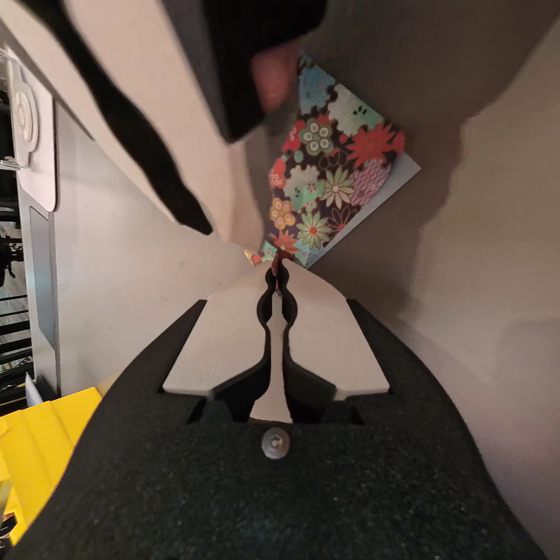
Taking 50 cm as the threshold, is the beige table at pixel (136, 272) beyond it from the camera? Answer yes or no.
no
Seen from the camera, which is farther off, the spot at pixel (50, 253) or the spot at pixel (472, 197)?
spot at pixel (50, 253)
What is the depth value of the floral paper at pixel (327, 181) (centimeters)? Number only.
12.3
Depth estimate for the spot at pixel (88, 130), please. I need it in centimeters. Number only.
9.1
Measure the floral paper at pixel (327, 181) to the beige table at pixel (136, 272), straight line. I need it in centimeters. Number only.
21.6
